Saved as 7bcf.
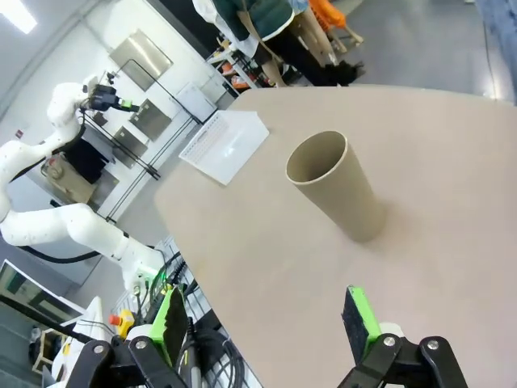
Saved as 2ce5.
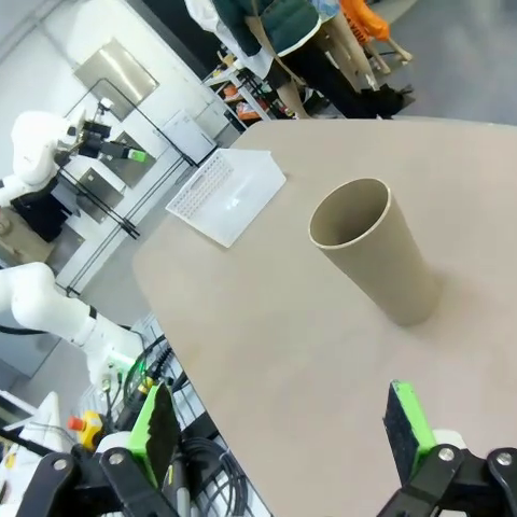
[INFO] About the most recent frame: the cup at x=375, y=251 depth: 32.8 centimetres
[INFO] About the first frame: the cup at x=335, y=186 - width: 7.3 centimetres
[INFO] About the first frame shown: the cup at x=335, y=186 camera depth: 32.3 centimetres
